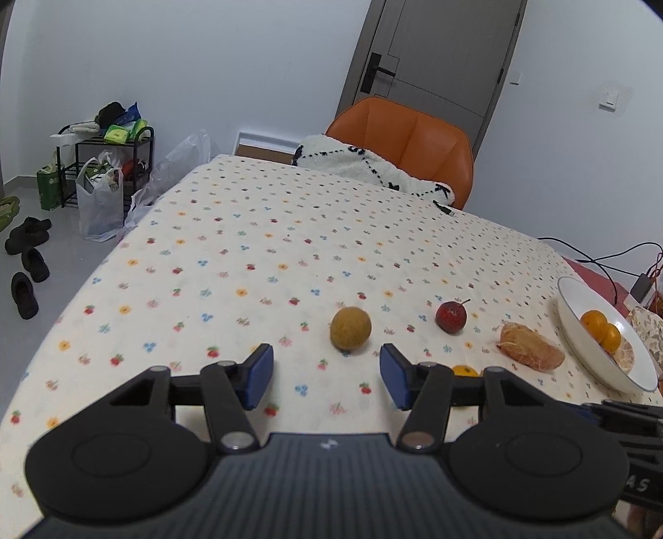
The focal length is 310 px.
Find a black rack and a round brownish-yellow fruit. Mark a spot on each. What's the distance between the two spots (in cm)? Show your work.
Black rack: pixel (129, 188), depth ~ 140.8 cm
Round brownish-yellow fruit: pixel (351, 324), depth ~ 18.5 cm
Difference across the image ~ 123.8 cm
Depth difference = 140.8 - 18.5 = 122.3 cm
Distance = sqrt(difference across the image**2 + depth difference**2) = sqrt(123.8**2 + 122.3**2) = 174.0 cm
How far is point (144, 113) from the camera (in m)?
1.36
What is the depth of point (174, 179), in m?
1.34
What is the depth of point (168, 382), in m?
0.09
